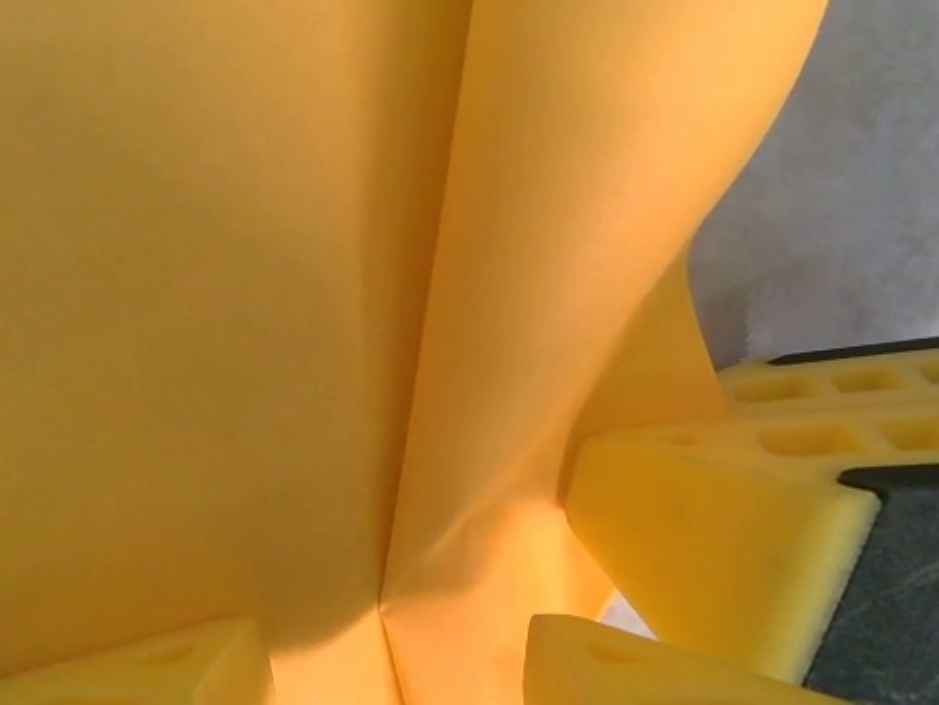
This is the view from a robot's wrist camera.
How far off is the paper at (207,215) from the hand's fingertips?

Distance is 5.5 cm.

